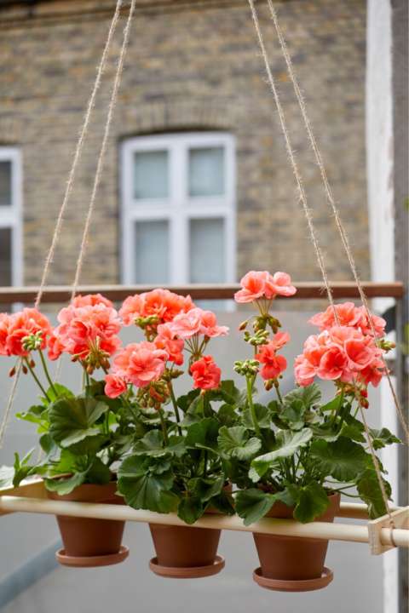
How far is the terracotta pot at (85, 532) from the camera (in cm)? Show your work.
Edges: (83, 484), (96, 566)
Real span ≈ 13.0 cm
Span in the image = √((96 - 83)² + (566 - 484)²) = 83 px
Focal length ≈ 1610 px
Depth = focal length × real span / span in the image = 1610 × 13.0 / 83 = 252.2 cm
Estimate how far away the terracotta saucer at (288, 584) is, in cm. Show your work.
Edges: (253, 579), (332, 578)
Real span ≈ 11.7 cm
Span in the image = √((332 - 253)² + (579 - 578)²) = 79 px
Depth = focal length × real span / span in the image = 1610 × 11.7 / 79 = 238.4 cm
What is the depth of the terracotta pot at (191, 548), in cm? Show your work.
Edges: (149, 562), (224, 563)
Real span ≈ 11.4 cm
Span in the image = √((224 - 149)² + (563 - 562)²) = 75 px
Depth = focal length × real span / span in the image = 1610 × 11.4 / 75 = 244.7 cm
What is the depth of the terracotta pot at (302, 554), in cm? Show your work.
Edges: (282, 503), (282, 591)
Real span ≈ 13.0 cm
Span in the image = 591 - 503 = 88 px
Depth = focal length × real span / span in the image = 1610 × 13.0 / 88 = 237.8 cm
